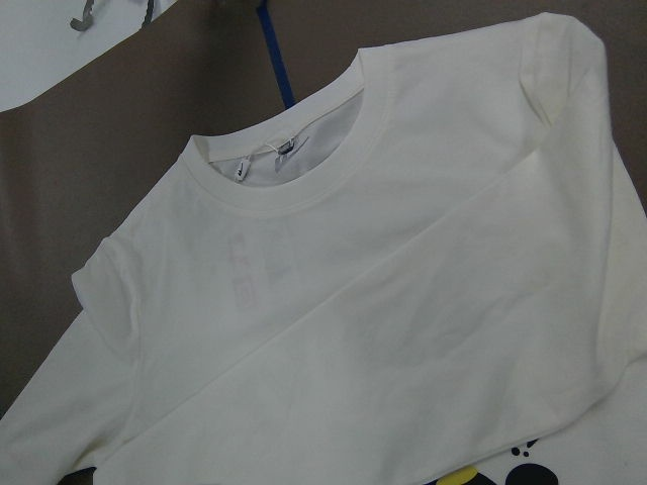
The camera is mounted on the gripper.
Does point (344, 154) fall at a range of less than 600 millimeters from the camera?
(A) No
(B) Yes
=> B
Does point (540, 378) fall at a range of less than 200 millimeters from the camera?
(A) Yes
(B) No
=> B
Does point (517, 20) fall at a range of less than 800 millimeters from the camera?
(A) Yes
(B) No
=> A
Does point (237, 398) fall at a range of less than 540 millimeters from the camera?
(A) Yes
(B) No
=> A
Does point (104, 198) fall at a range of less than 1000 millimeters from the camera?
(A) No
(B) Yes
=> B
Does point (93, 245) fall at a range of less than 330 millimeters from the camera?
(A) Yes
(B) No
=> B
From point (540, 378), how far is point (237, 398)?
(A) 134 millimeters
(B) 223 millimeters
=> B
